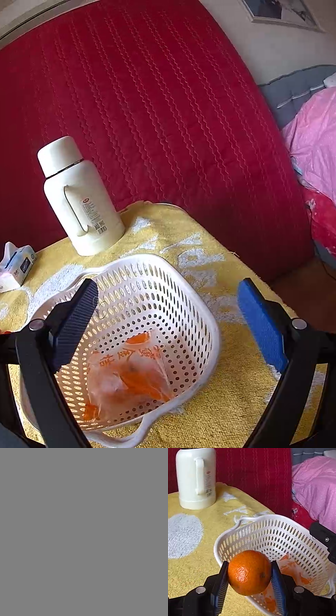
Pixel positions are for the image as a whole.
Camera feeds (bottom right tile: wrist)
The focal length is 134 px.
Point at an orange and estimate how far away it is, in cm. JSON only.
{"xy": [249, 571], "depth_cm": 9.4}
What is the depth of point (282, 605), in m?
0.069
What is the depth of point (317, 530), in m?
0.153
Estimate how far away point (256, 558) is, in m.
0.102
